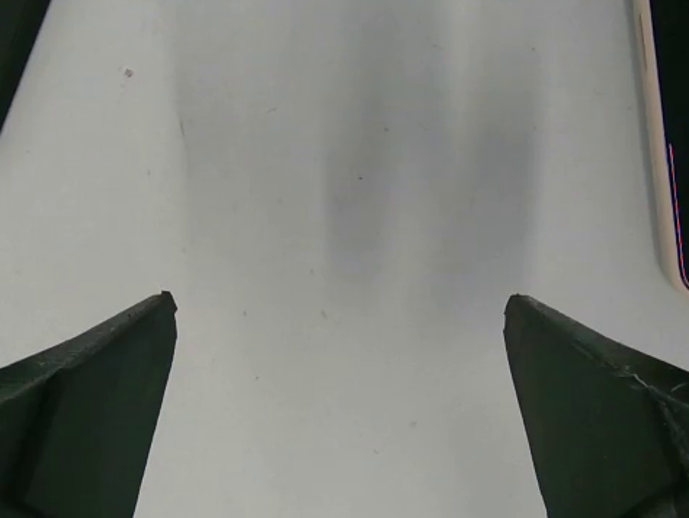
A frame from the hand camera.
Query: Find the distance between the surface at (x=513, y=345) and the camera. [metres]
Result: About 0.143 m from the camera.
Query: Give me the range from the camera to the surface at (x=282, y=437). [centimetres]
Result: It's 28.1 cm away.
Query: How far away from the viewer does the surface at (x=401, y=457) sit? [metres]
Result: It's 0.265 m away.
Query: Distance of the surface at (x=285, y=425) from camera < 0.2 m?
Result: No
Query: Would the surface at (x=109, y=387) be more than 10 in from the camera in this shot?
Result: No
